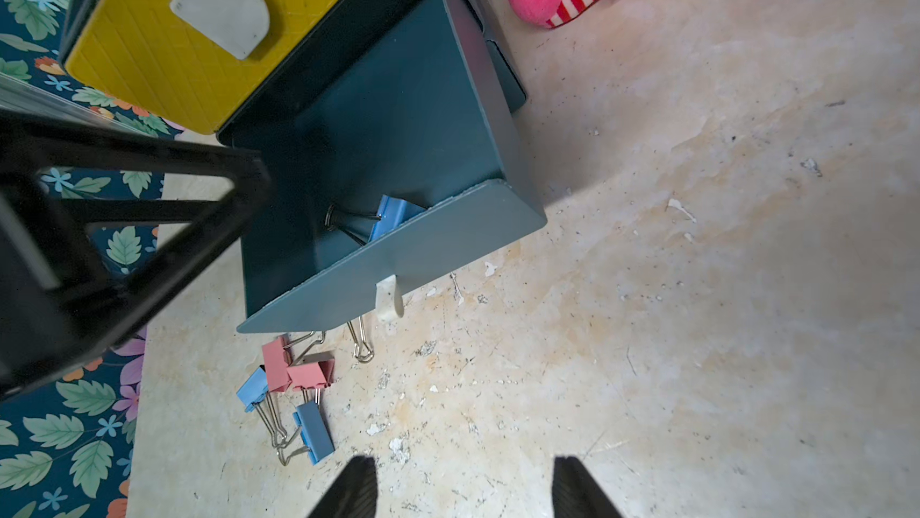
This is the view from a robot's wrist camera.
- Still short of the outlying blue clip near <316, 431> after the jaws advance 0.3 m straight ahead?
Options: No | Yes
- No
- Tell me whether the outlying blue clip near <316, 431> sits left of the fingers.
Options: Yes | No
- Yes
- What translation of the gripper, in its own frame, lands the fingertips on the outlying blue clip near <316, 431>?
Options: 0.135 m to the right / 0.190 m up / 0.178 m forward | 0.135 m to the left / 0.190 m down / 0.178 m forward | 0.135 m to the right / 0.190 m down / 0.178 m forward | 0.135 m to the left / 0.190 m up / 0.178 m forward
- 0.135 m to the left / 0.190 m down / 0.178 m forward
